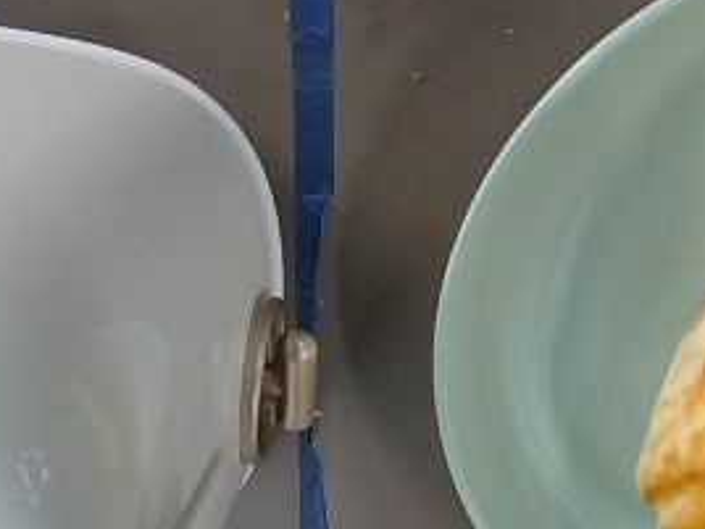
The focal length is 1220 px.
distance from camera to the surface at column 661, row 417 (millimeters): 289
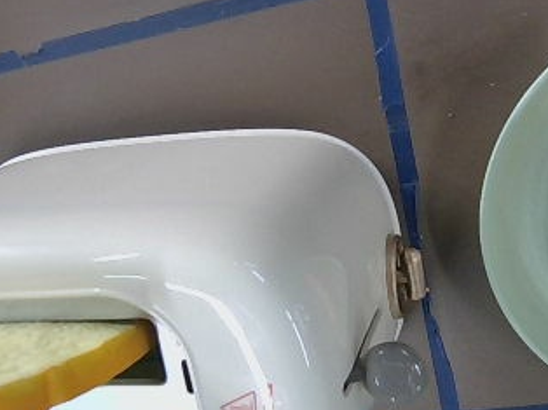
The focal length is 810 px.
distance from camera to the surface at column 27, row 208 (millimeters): 320
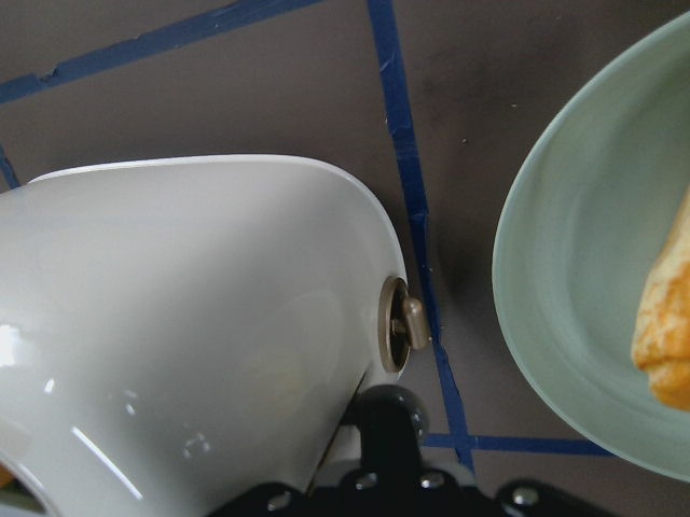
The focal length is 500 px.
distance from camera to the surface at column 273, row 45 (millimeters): 218
